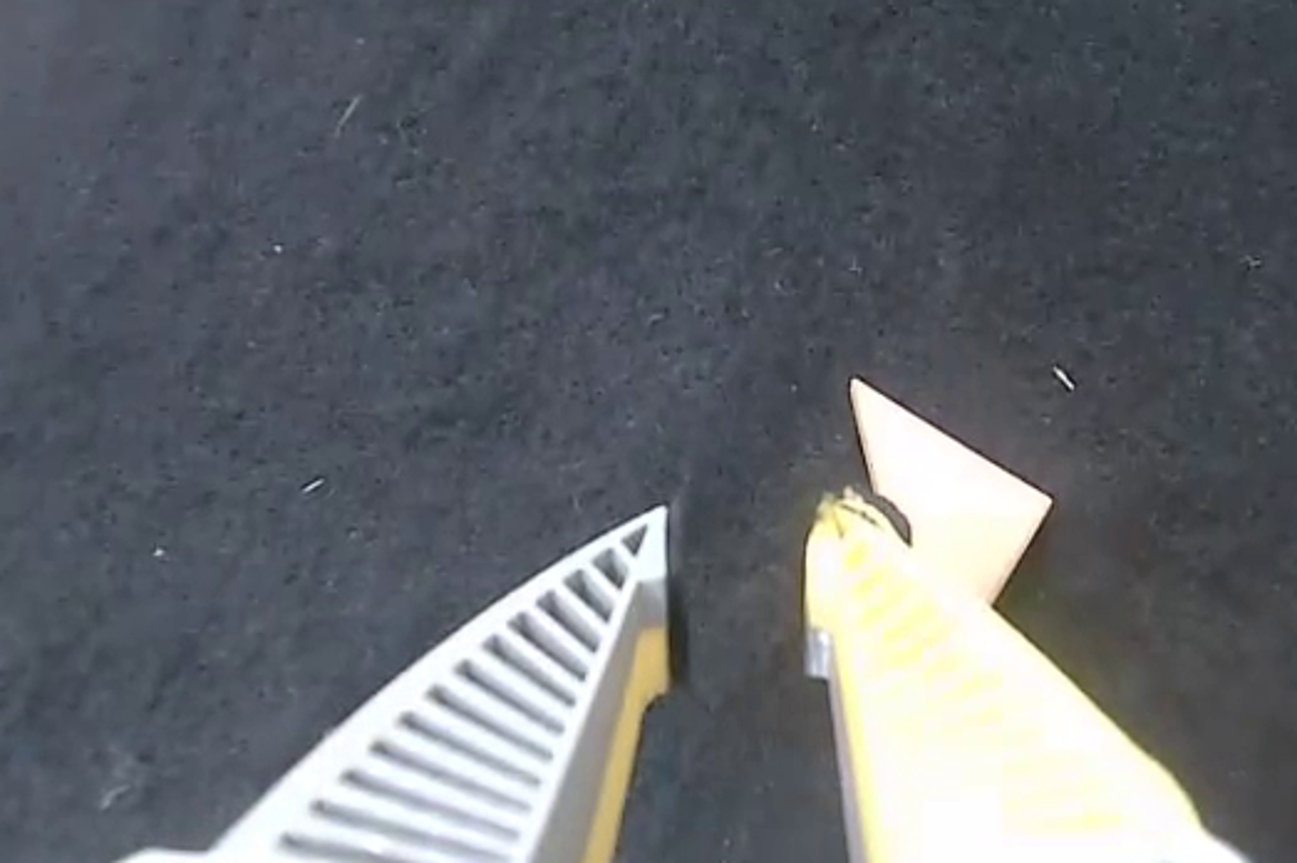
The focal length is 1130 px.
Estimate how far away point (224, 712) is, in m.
0.162
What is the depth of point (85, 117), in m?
0.205
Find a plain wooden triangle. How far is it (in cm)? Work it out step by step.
Position in the image: (975, 514)
Edges: (863, 454), (1021, 552)
Size in pixels = sqrt((1021 - 863)^2 + (552 - 454)^2) = 186 px
True size ≈ 2.6 cm
Depth = focal length * true size / size in pixels = 1130 * 2.6 / 186 = 15.8 cm
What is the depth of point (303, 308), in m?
0.188
